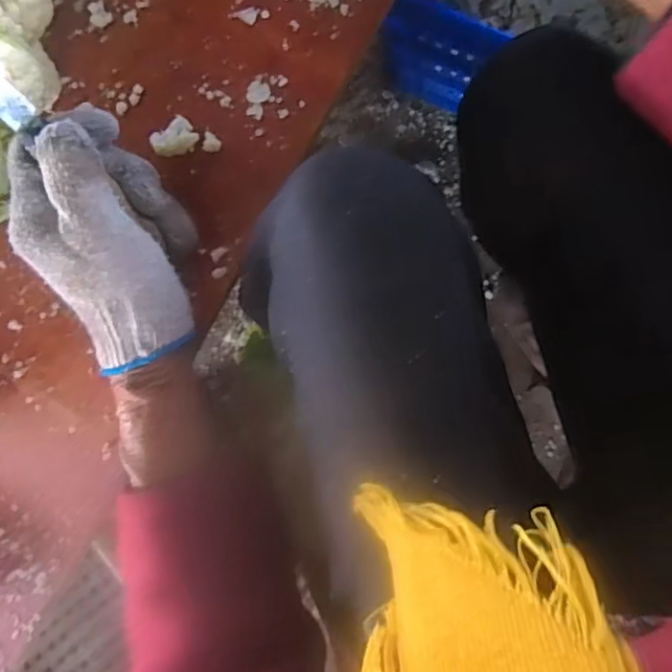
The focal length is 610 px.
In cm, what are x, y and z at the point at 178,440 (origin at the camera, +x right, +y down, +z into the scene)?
(-8.4, 5.2, 34.6)

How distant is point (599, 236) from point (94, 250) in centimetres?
27.3

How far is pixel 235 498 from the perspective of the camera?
359 mm

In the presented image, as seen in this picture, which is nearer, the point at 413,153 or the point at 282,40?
the point at 282,40

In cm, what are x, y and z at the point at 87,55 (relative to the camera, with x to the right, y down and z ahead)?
(-15.8, -18.0, 36.5)

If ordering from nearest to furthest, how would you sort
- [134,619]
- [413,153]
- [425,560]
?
[425,560]
[134,619]
[413,153]

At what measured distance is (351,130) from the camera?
693 mm

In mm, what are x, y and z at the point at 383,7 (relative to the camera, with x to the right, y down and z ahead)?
(29, -199, 338)

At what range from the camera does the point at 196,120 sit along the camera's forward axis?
0.358m

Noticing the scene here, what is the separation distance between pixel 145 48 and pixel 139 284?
164mm

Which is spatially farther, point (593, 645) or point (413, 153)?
point (413, 153)

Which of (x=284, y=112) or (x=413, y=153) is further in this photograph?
(x=413, y=153)

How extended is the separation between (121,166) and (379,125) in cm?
44.1

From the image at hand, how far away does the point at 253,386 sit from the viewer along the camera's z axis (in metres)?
0.367

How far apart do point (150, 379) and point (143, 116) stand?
0.531 ft

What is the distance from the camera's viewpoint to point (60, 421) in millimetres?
401

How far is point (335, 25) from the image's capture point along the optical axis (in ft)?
1.112

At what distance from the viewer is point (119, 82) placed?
0.364m

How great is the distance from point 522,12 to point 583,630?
0.609 meters

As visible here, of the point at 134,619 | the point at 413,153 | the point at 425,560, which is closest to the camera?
the point at 425,560

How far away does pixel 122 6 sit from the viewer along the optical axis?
0.357 m

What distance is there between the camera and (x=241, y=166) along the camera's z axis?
36.0 cm

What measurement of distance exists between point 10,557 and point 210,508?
15.7 cm
